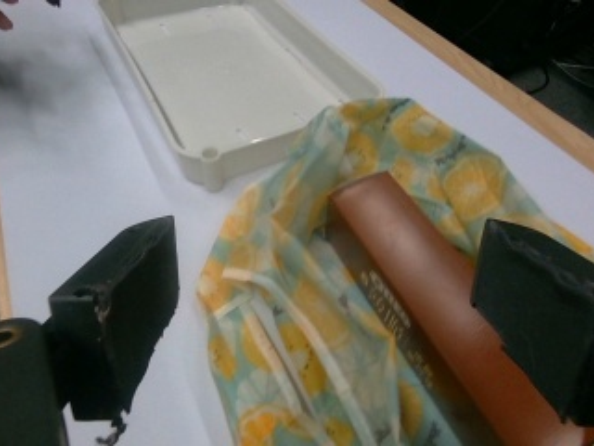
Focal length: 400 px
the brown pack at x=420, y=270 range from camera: 24 centimetres
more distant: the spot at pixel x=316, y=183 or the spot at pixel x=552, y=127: The spot at pixel x=552, y=127
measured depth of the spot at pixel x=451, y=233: 30 centimetres
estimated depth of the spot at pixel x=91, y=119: 39 centimetres
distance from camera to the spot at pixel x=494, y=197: 28 centimetres
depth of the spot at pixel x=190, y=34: 50 centimetres
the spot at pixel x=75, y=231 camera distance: 31 centimetres
